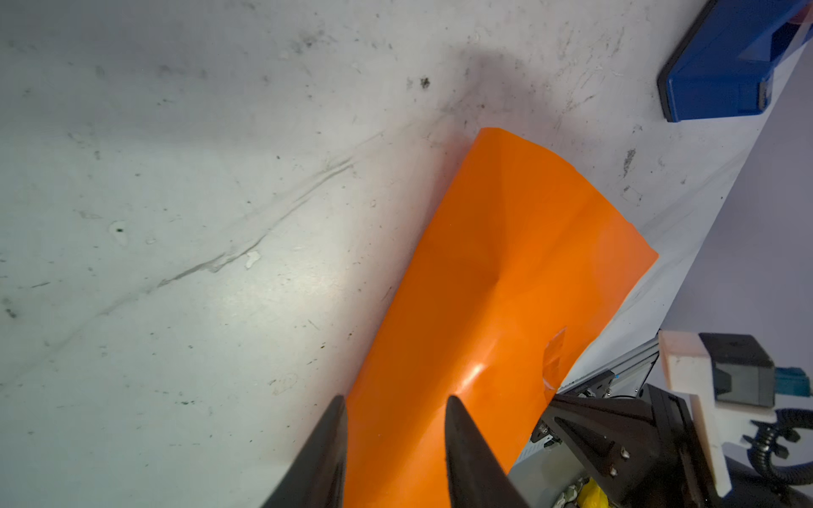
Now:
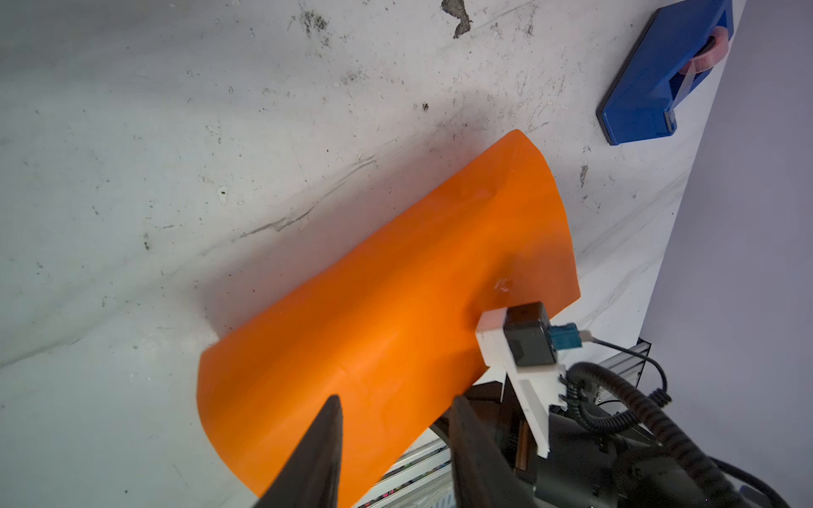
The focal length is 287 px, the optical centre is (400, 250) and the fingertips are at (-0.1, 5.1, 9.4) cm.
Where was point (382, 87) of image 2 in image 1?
[358, 55]
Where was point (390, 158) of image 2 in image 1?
[373, 161]
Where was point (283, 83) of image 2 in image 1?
[194, 56]
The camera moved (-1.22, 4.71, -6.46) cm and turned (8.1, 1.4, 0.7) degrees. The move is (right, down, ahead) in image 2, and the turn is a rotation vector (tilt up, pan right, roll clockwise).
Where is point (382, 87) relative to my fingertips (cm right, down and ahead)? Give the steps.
In image 1: (358, 55)
Lens distortion: small
With the camera's turn undone = (358, 55) rotated by (-8.1, -1.4, -0.7) degrees = (352, 109)
Disparity in x = 352 − 382 = -30 px
Pixels from centre = 352 − 400 = -48 px
Depth = (focal length × move right − pixels from centre × move ahead) ÷ disparity = (287 × (-1.22) − (-48) × (-6.46)) ÷ (-30) = (-350.14 − 310.08) ÷ (-30) = -660.22 ÷ (-30) = 22.0 cm
Right of the camera ≈ -1.3 cm
Down from the camera ≈ -11.7 cm
From the fingertips = (right, down, depth) − fingertips = (-1.3, -11.7, 22.0) − (-0.1, 5.1, 9.4) = (-1.2, -16.8, 12.6) cm
Between the fingers? no
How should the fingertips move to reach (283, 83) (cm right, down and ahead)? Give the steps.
In image 1: (194, 56)
Lens distortion: small
With the camera's turn undone = (194, 56) rotated by (-8.1, -1.4, -0.7) degrees = (198, 110)
Disparity in x = 198 − 283 = -85 px
Pixels from centre = 198 − 400 = -202 px
Depth = (focal length × move right − pixels from centre × move ahead) ÷ disparity = (287 × (-1.22) − (-202) × (-6.46)) ÷ (-85) = (-350.14 − 1304.92) ÷ (-85) = -1655.06 ÷ (-85) = 19.5 cm
Right of the camera ≈ -7.9 cm
Down from the camera ≈ -10.7 cm
From the fingertips = (right, down, depth) − fingertips = (-7.9, -10.7, 19.5) − (-0.1, 5.1, 9.4) = (-7.8, -15.8, 10.1) cm
Between the fingers? no
